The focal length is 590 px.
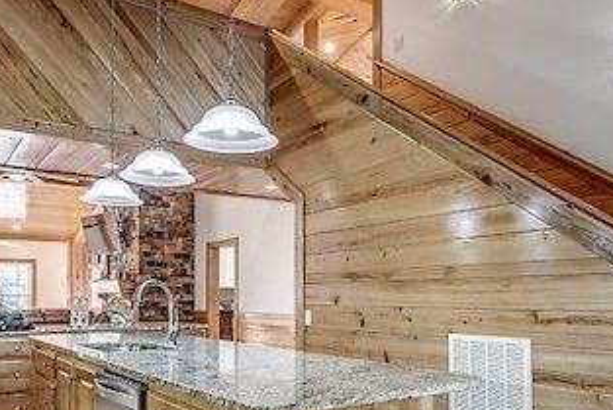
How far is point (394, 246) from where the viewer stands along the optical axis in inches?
160

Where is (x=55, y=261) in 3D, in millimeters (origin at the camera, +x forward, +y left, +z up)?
(14057, 5904, -1396)

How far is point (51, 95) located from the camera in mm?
4284

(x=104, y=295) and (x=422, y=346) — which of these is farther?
(x=104, y=295)

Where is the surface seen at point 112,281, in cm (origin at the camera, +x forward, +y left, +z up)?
(879, 288, -117)

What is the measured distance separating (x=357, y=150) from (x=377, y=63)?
2.02m

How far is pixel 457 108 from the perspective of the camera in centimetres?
526

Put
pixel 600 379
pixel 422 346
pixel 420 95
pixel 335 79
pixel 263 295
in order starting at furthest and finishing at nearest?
pixel 263 295 → pixel 420 95 → pixel 335 79 → pixel 422 346 → pixel 600 379

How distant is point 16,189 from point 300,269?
6217mm

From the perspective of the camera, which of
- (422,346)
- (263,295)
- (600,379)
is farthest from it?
(263,295)

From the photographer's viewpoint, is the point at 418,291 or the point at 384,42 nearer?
the point at 418,291

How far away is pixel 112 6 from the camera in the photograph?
4.61 meters

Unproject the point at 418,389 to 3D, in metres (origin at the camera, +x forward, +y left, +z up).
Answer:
(1.75, -0.35, -0.57)

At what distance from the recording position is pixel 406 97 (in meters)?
5.79

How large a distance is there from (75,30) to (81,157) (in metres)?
0.96

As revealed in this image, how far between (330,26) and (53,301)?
9544mm

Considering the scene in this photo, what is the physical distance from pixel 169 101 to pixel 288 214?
3.19m

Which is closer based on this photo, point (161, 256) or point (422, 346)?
point (422, 346)

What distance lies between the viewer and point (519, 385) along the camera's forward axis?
3145 mm

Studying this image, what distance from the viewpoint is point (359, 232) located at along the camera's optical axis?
14.5 ft

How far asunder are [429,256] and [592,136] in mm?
1636

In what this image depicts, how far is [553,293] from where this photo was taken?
306 cm

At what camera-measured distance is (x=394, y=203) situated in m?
4.09
